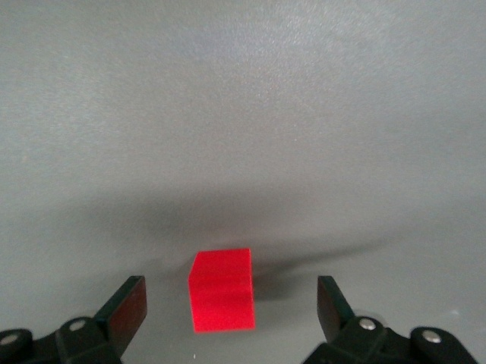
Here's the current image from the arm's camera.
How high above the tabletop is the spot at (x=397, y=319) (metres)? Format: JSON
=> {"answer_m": 0.000}
